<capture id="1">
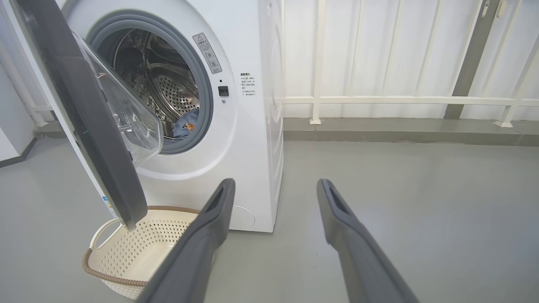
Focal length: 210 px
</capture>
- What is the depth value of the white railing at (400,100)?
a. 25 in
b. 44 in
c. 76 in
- b
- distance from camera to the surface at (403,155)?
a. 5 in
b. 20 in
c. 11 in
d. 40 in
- d
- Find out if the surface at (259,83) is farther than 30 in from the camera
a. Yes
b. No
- b
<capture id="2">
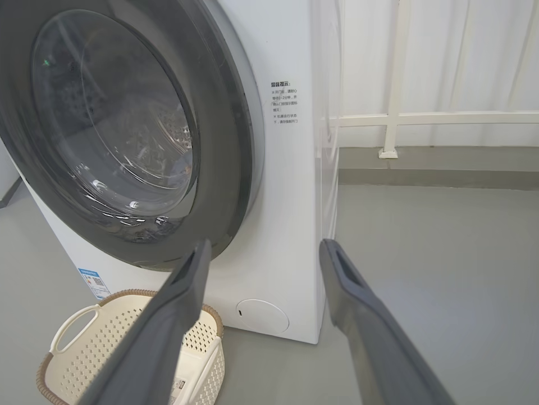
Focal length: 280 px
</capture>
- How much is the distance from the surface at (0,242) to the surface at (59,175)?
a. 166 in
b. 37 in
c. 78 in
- b
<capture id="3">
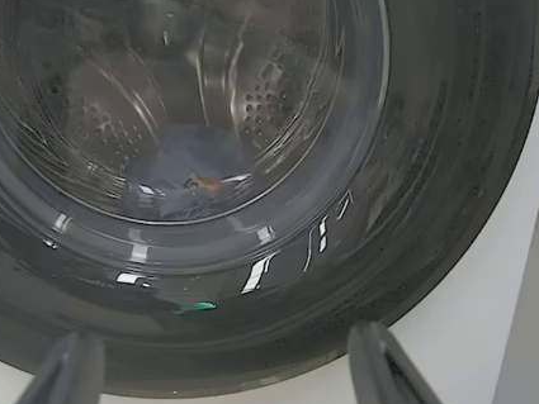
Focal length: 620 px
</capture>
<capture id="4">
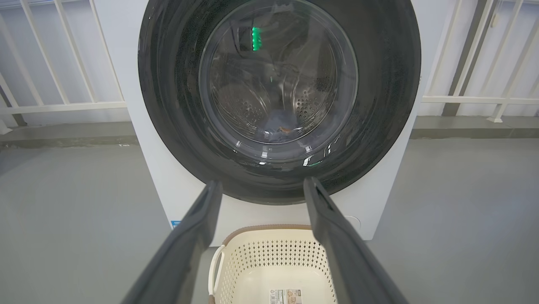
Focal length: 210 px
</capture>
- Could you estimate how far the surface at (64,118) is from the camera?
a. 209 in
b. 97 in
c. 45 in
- c
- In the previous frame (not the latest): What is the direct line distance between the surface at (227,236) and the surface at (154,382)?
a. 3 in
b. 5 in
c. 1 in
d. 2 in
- b
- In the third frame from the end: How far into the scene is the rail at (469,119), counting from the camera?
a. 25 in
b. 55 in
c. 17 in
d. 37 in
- d
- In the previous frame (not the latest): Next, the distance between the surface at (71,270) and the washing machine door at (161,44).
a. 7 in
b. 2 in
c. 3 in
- a
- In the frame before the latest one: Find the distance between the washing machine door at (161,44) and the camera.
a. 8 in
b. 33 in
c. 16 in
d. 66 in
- c
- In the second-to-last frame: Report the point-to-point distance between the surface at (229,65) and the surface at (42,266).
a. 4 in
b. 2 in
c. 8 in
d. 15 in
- c
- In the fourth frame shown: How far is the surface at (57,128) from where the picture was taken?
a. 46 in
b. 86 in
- a
